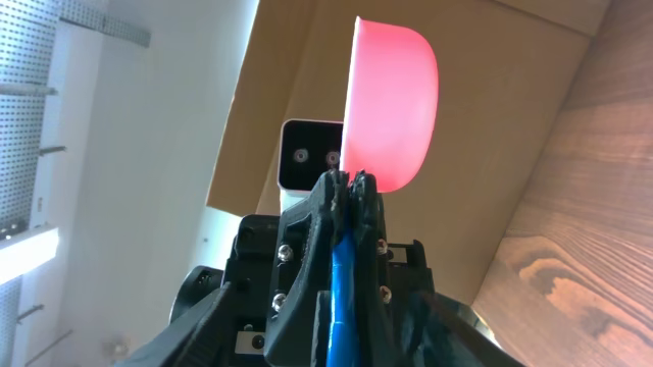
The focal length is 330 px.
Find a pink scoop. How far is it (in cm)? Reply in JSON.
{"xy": [391, 107], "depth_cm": 10.9}
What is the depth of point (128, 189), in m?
2.225
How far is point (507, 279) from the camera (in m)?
0.732
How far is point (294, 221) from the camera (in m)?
0.132
